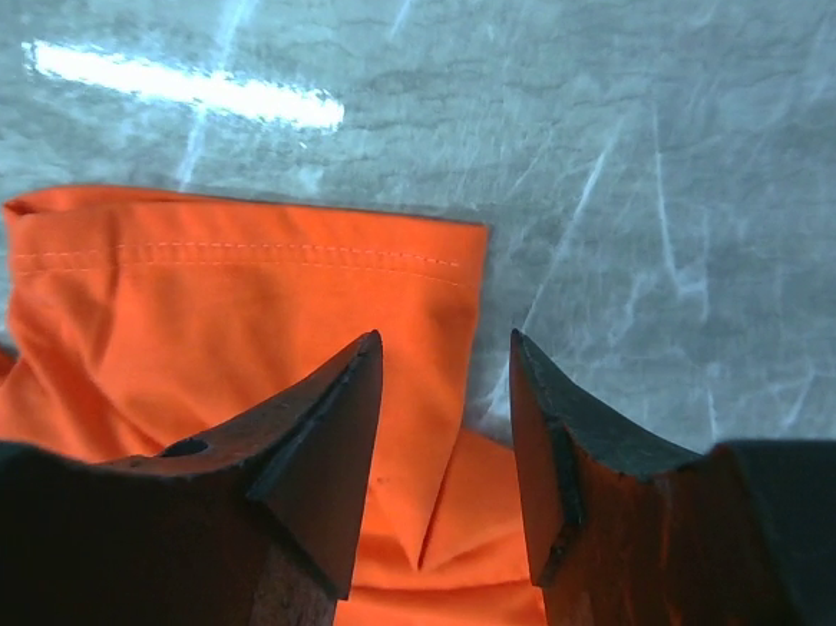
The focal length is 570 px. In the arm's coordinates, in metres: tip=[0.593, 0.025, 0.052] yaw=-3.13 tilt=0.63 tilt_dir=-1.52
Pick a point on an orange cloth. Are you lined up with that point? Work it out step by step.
Orange cloth: at (167, 310)
Where the gripper would land if lowered vertically: (448, 322)
Gap right in the image ~ -0.085 m
Gap up in the image ~ 0.004 m
Image right, in the arm's axes = (cos(yaw), sin(yaw)) = (cos(-3.13), sin(-3.13)) = (-1.000, -0.012)
Image up, in the arm's axes = (-sin(yaw), cos(yaw)) = (0.012, -1.000)
Move = gap right * image right + gap up * image up = -0.085 * (-1.000, -0.012) + 0.004 * (0.012, -1.000) = (0.085, -0.003) m
Goal = tip + move = (0.593, 0.025) + (0.085, -0.003) = (0.678, 0.022) m
Length of the move = sqrt(0.085**2 + (-0.003)**2) = 0.085 m
Lined up (within 0.02 m)? 0.085 >= 0.02, so no
